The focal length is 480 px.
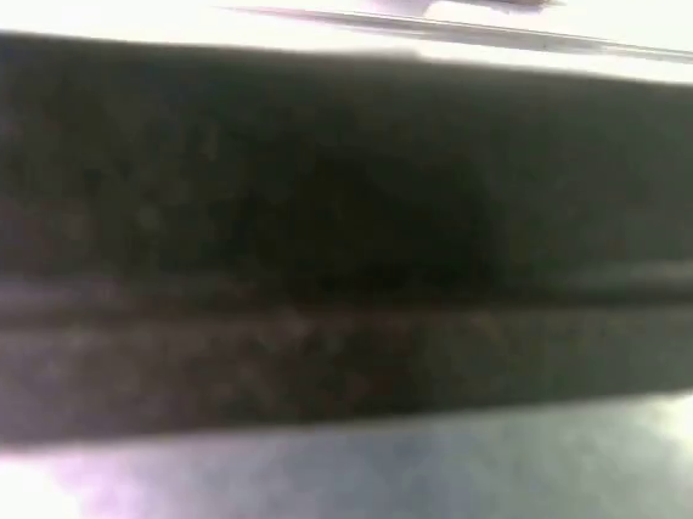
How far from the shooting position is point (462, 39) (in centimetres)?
22.0

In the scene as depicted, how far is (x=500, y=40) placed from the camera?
0.732ft

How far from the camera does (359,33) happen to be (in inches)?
8.32

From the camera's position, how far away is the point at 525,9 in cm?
22.7

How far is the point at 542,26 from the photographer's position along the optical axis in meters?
0.228

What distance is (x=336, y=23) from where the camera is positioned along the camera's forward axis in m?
0.208

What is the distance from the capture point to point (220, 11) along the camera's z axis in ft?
0.644

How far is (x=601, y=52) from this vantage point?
23.5 centimetres
